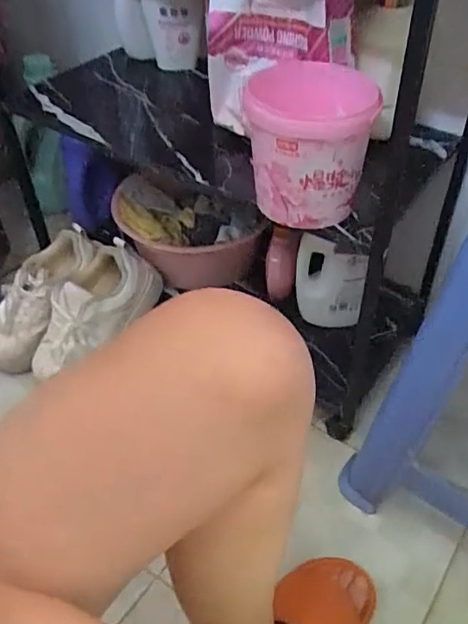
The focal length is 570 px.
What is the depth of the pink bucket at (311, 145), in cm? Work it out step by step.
Edges: (311, 61), (311, 230)
Actual span ≈ 18.0 cm
Span in the image = 230 − 61 = 169 px
Distance = focal length × actual span / span in the image = 570 × 18.0 / 169 = 60.7 cm
